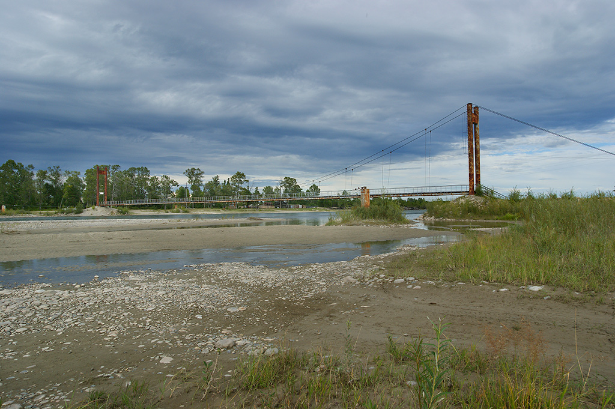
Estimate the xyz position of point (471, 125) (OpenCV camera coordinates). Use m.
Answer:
(22.98, -11.01, 43.88)

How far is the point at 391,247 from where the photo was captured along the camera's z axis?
15008 mm

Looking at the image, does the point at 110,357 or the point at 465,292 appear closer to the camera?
the point at 110,357

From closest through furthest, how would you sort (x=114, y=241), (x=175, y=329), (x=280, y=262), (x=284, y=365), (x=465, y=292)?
1. (x=284, y=365)
2. (x=175, y=329)
3. (x=465, y=292)
4. (x=280, y=262)
5. (x=114, y=241)

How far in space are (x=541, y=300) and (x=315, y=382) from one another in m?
4.59

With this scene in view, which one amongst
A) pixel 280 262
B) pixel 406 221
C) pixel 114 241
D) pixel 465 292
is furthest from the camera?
pixel 406 221

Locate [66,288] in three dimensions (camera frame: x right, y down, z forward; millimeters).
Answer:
(-5757, 2013, 7508)

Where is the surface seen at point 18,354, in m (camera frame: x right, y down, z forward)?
(-3.68, 1.91, 4.00)

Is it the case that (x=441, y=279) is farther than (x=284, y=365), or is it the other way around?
(x=441, y=279)

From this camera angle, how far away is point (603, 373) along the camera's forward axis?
3074 millimetres

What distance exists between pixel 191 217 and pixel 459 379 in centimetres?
6836

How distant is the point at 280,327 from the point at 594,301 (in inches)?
200

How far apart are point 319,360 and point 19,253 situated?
16.3 metres

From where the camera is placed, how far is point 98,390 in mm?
3086

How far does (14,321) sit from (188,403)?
180 inches

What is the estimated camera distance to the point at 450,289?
6320 mm

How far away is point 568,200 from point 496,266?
6736mm

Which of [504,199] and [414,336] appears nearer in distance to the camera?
[414,336]

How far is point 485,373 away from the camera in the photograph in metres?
3.01

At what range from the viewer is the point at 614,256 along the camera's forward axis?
6.70 metres

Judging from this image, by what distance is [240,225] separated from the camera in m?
36.6

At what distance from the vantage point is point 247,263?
10961 mm

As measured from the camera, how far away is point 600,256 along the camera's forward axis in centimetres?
693
